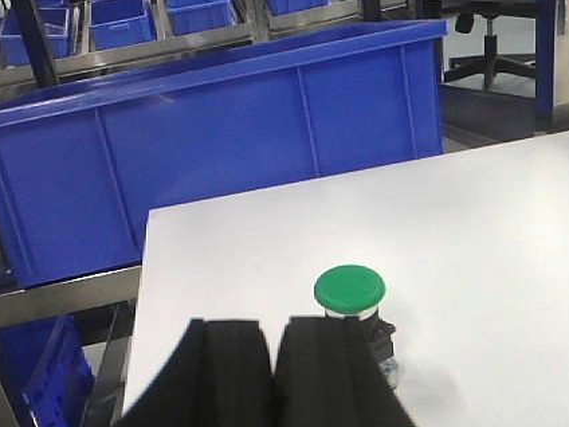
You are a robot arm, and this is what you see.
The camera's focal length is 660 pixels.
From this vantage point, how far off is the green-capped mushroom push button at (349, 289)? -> ~340 millimetres
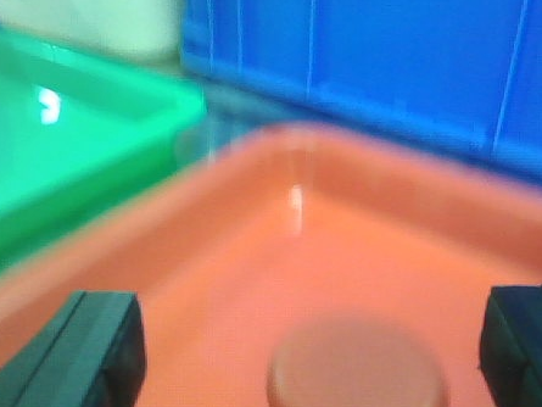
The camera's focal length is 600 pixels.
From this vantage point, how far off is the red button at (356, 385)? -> ~125 millimetres
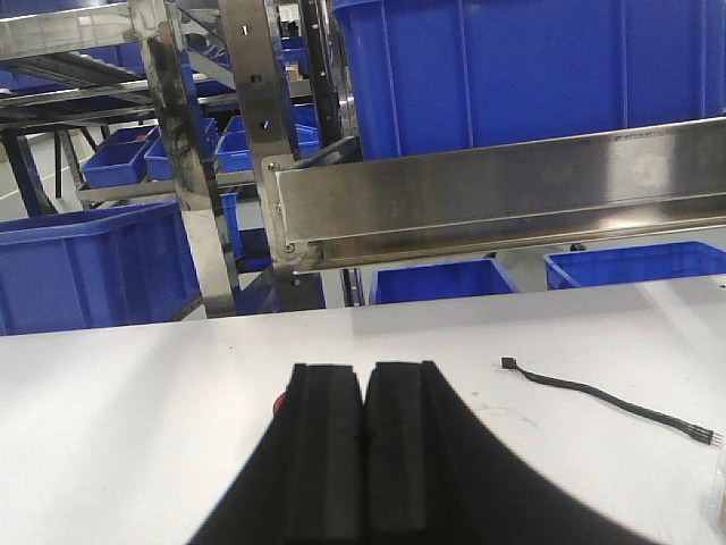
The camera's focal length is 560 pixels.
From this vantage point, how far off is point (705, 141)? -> ~496 millimetres
